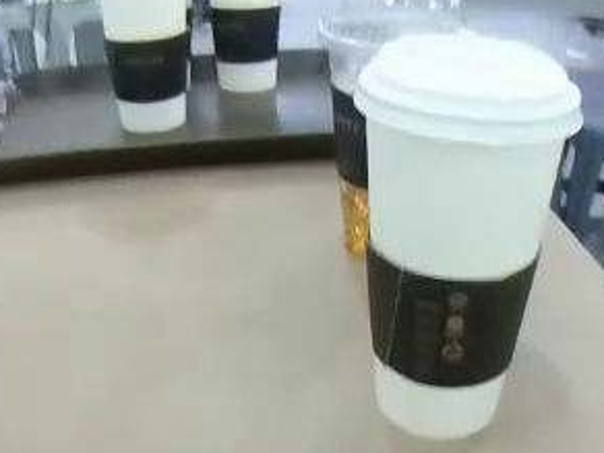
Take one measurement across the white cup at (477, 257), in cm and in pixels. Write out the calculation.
True size ≈ 18.2 cm
Opposite edges: (464, 31), (487, 426)
Apparent size = sqrt((487 - 464)^2 + (426 - 31)^2) = 396 px
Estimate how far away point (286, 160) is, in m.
0.626
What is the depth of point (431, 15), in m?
0.396
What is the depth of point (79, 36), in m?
2.239
